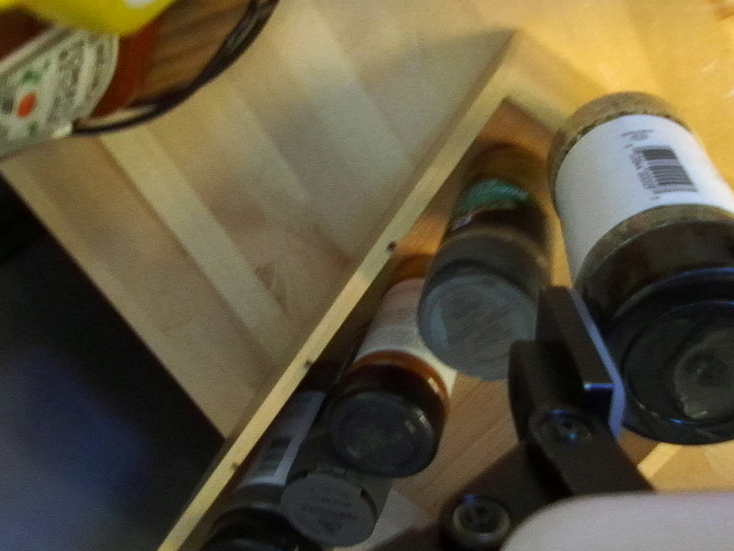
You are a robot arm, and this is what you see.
**Need to know if the dark-capped spice jar located at (653,169) is further from the camera than the box located at (340,312).**
no

**what is the distance from camera to pixel (33,250) minus the distance to pixel (665,241)**
45.1cm

**I need to know: is pixel (500,29) over 10cm from the camera?**
yes

